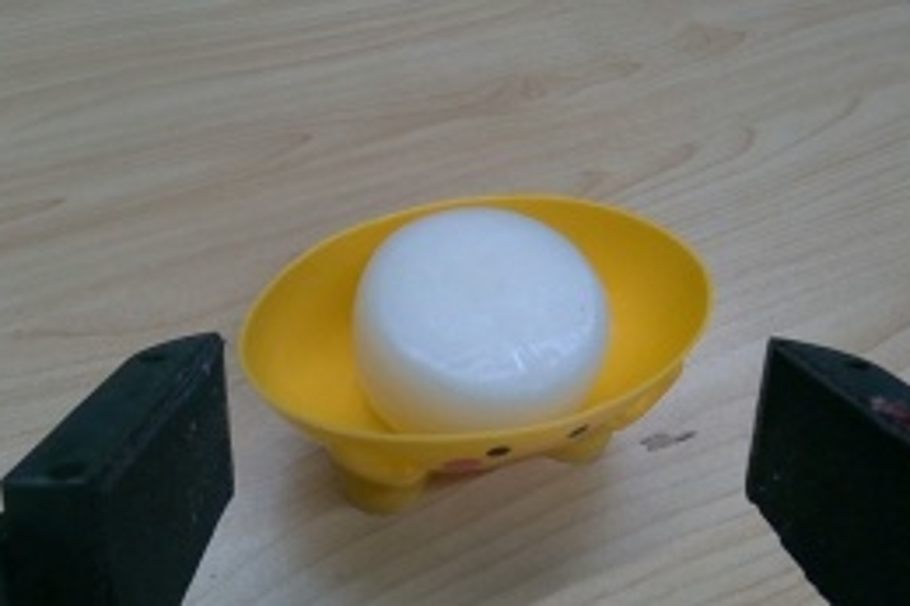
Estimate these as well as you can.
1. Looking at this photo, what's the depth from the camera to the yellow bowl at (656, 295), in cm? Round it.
22 cm
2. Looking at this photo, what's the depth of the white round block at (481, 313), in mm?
185 mm
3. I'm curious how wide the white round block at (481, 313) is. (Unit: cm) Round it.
6 cm
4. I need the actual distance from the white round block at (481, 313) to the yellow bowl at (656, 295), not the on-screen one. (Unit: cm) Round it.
6 cm
